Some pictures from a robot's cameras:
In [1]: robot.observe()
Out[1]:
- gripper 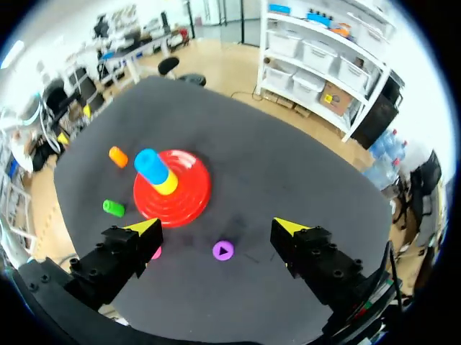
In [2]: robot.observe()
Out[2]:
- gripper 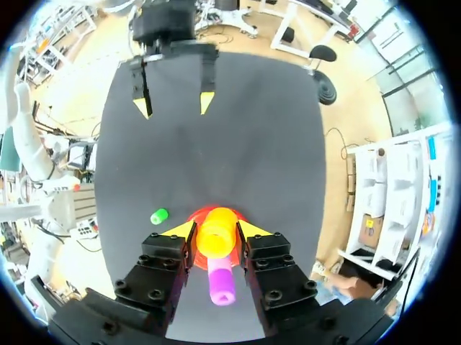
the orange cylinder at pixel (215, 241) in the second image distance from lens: 3.4 inches
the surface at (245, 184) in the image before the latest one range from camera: 12.2 inches
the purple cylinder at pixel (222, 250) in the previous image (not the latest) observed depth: 8.4 inches
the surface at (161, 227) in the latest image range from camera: 13.2 inches
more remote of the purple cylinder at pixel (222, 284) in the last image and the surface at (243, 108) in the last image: The surface at (243, 108) in the last image
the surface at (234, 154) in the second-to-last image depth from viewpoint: 13.5 inches
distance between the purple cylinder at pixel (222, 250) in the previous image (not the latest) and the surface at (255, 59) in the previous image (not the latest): 106.8 inches
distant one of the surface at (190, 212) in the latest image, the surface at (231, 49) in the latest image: The surface at (231, 49) in the latest image
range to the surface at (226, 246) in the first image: 8.3 inches
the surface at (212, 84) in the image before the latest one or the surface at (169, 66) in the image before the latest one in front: The surface at (169, 66) in the image before the latest one
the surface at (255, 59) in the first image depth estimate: 79.5 inches
